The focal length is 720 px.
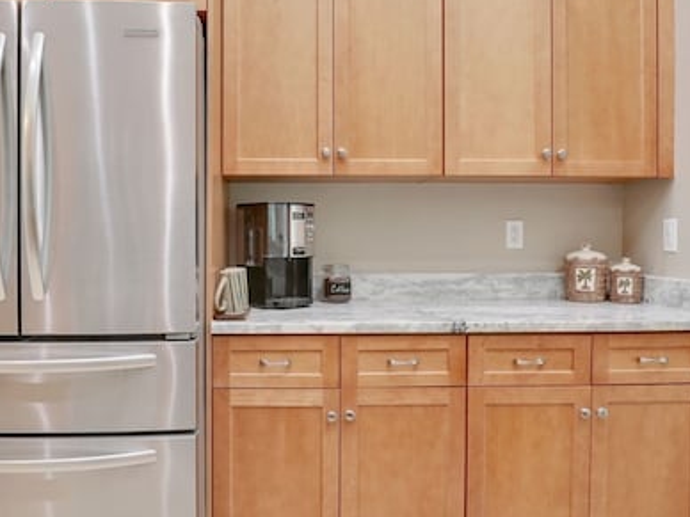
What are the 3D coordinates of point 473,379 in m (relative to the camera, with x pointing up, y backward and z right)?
(-0.37, -2.28, 0.40)

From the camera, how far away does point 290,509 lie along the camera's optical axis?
2.27 meters

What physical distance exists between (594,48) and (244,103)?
1.29m

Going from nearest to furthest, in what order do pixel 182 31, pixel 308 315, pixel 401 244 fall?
pixel 182 31
pixel 308 315
pixel 401 244

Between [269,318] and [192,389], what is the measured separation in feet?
1.14

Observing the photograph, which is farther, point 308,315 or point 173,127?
point 308,315

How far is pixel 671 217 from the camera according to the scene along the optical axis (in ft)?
8.69

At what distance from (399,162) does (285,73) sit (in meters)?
0.52

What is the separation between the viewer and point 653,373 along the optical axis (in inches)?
91.4

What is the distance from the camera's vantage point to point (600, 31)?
2.60 m

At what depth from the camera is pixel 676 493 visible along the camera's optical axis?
2.36 meters

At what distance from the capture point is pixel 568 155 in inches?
104

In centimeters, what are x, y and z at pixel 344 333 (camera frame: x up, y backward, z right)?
(-23, -223, 0)

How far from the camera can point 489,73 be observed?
2.58 m

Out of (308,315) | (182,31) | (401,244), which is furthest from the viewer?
(401,244)

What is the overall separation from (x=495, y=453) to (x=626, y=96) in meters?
1.37

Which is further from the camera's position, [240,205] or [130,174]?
[240,205]

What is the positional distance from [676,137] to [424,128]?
0.92 metres

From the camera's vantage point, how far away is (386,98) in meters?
2.56

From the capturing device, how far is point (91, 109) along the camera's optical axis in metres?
1.96

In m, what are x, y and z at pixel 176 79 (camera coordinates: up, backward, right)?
(0.51, -1.99, -0.48)

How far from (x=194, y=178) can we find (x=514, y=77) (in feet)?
4.15
